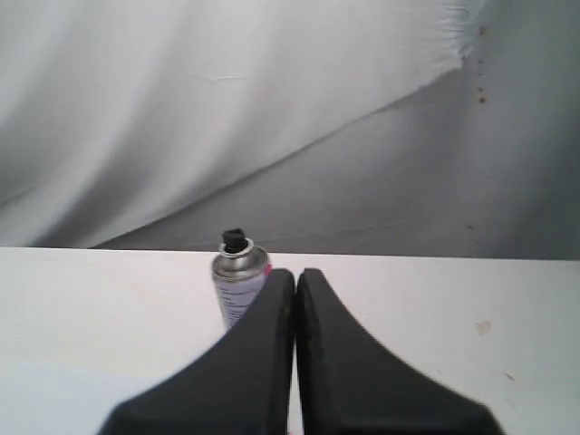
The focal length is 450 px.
The estimated depth of the spray can near (236, 284) from the camera is 0.412 metres.
The estimated depth of the spot at (188, 376) from the camera is 0.068 metres.
The estimated depth of the spot at (372, 147) from the camera is 0.894 metres.
